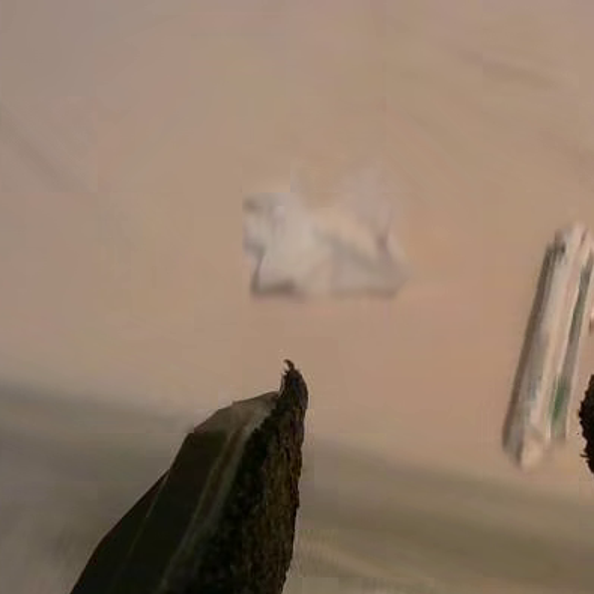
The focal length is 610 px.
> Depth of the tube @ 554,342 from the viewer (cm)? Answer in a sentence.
From where the picture was taken, the tube @ 554,342 is about 30.7 centimetres away.
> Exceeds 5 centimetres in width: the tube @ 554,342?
No.
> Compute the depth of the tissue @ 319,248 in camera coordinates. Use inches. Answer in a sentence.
The distance between the lens and the tissue @ 319,248 is 12.3 inches.
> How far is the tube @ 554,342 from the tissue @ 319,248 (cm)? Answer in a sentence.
From the tube @ 554,342 to the tissue @ 319,248 it is 12.9 centimetres.
